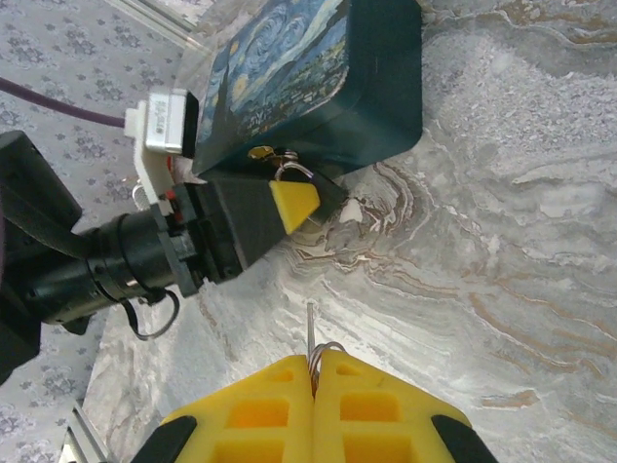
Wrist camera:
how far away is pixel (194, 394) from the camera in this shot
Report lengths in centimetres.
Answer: About 36.1 centimetres.
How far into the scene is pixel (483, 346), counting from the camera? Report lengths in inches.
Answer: About 7.0 inches.
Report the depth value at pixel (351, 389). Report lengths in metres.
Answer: About 0.073 metres.
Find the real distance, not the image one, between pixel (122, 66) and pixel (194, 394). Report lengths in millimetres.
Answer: About 636 millimetres.
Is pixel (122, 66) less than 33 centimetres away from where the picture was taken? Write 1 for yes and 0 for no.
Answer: 0
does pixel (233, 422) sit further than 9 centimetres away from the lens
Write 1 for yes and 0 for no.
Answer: 0
